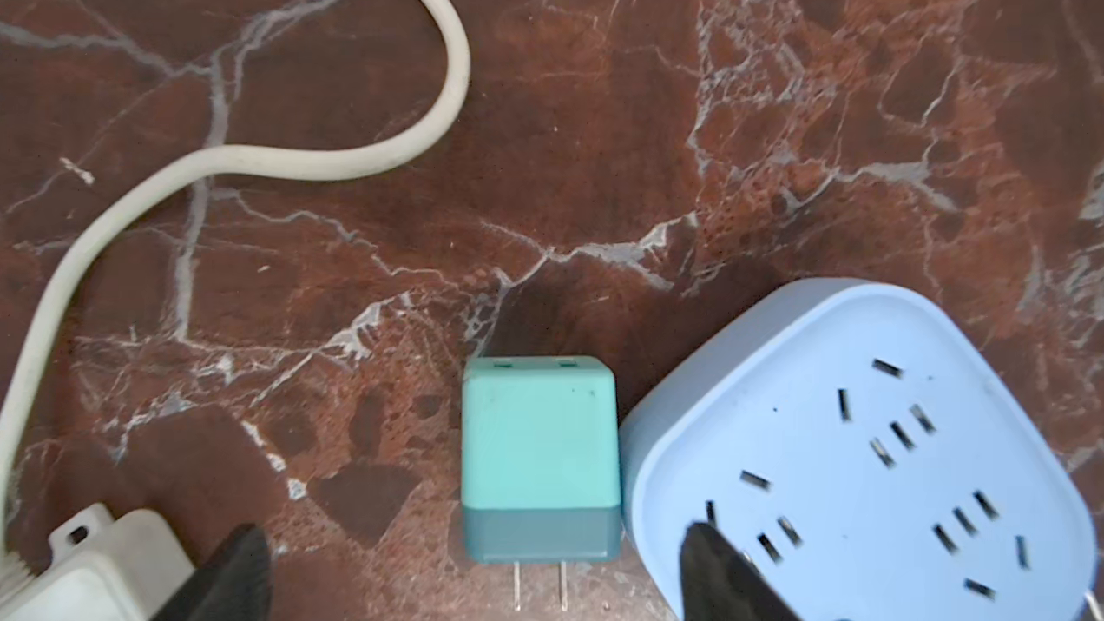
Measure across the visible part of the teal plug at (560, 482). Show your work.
True size ~ 4.0 cm
Endpoints: (462, 482), (620, 482)
Size in the image = 620 - 462 = 158 px
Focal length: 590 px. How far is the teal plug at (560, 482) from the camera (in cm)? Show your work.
Distance = focal length * true size / size in the image = 590 * 4.0 / 158 = 14.9 cm
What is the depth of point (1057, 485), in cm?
14.5
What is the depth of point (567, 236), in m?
0.177
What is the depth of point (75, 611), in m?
0.146
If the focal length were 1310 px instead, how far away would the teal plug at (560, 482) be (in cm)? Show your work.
Distance = focal length * true size / size in the image = 1310 * 4.0 / 158 = 33.2 cm
